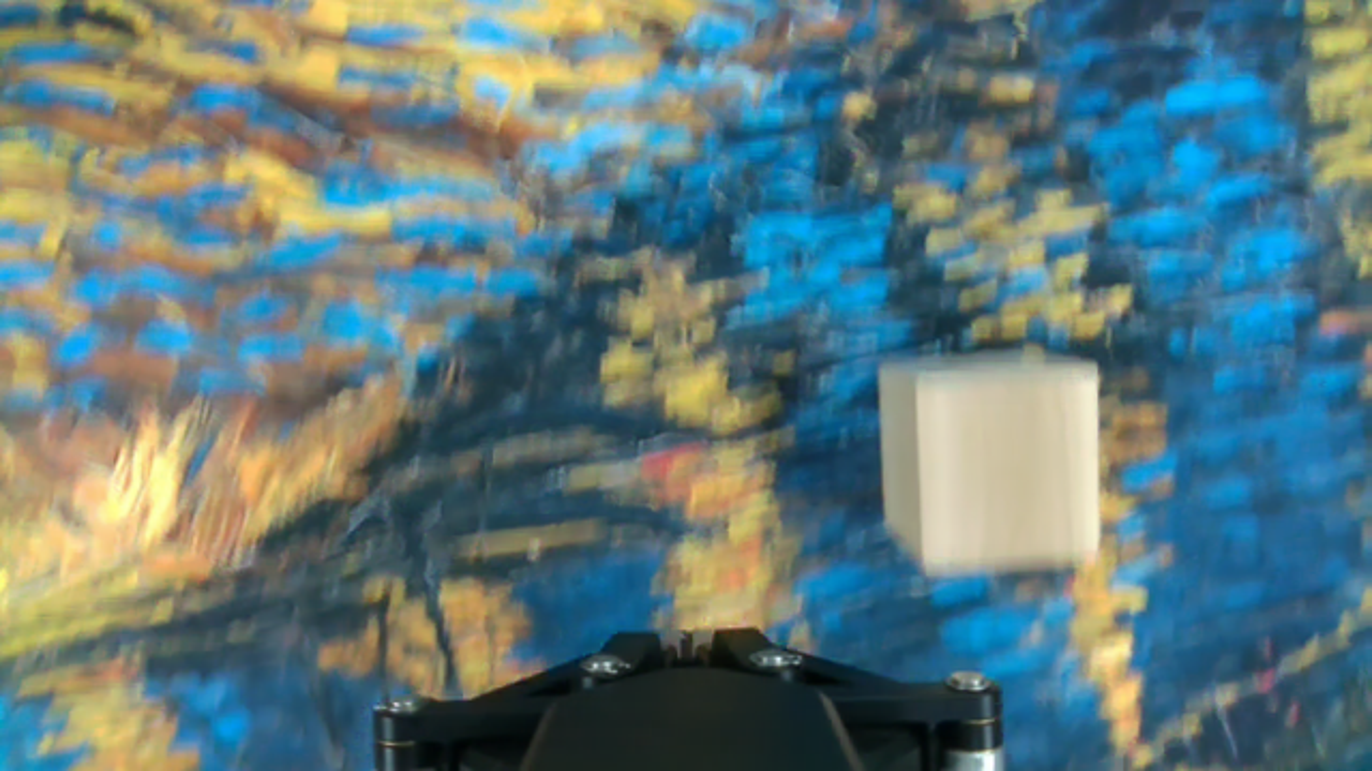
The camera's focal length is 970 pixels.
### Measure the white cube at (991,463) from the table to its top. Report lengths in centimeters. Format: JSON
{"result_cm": 5.9}

